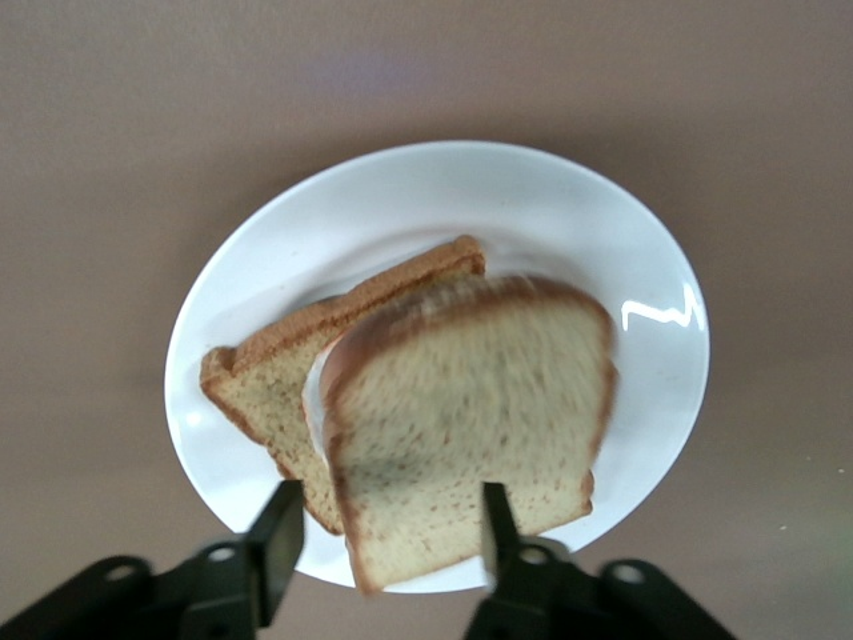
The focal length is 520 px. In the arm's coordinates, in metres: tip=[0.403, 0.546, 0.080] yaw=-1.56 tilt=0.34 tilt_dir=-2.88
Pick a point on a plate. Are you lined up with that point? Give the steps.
Plate: pixel (547, 216)
Going straight down, the gripper lands at: (393, 462)
Error right in the image: about 0.059 m
Error up in the image: about 0.078 m
Image right, in the arm's axes = (cos(yaw), sin(yaw)) = (cos(-1.56), sin(-1.56)) = (0.011, -1.000)
Image up, in the arm's axes = (-sin(yaw), cos(yaw)) = (1.000, 0.011)
Move = error right * image right + error up * image up = 0.059 * (0.011, -1.000) + 0.078 * (1.000, 0.011) = (0.079, -0.058) m
New position = tip + move = (0.403, 0.546) + (0.079, -0.058) = (0.482, 0.488) m
Distance to move = sqrt(0.079^2 + (-0.058)^2) = 0.098 m
Lined up (within 0.02 m)? 0.098 >= 0.02, so no
